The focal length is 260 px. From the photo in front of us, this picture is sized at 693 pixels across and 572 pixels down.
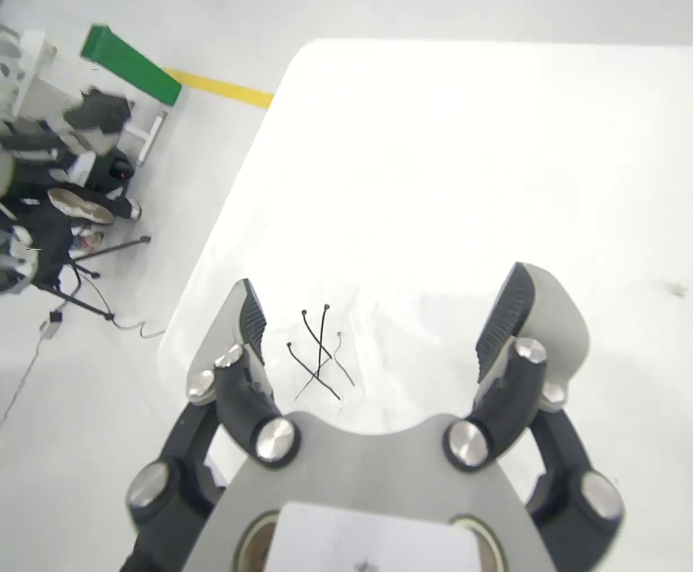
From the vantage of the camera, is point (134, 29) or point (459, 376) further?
point (134, 29)

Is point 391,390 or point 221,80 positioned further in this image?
point 221,80

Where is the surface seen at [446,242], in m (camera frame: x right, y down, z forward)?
(0.100, -0.043, 0.236)

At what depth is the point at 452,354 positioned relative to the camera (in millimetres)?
225

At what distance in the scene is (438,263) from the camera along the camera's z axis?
0.239m

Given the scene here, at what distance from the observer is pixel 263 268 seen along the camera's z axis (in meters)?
0.362

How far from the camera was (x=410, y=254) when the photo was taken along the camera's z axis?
0.254 m

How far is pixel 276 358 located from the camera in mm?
332

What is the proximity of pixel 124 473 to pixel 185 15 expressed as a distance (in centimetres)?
342.2

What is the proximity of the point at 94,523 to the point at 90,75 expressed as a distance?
3.954m

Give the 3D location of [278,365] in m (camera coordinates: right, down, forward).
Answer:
(-0.080, 0.096, 0.329)

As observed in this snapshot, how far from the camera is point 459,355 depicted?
0.728 ft

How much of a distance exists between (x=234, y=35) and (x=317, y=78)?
213.4 centimetres

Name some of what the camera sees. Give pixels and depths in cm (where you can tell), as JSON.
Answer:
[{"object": "green block", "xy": [132, 71], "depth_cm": 177.7}, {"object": "zip ties", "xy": [317, 358]}, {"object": "worktop", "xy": [443, 152], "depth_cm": 24.6}]

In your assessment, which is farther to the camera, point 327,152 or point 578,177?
point 327,152

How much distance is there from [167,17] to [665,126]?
143.40 inches

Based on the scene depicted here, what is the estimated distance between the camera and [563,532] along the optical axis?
5.5 cm

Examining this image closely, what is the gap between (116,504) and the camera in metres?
1.755
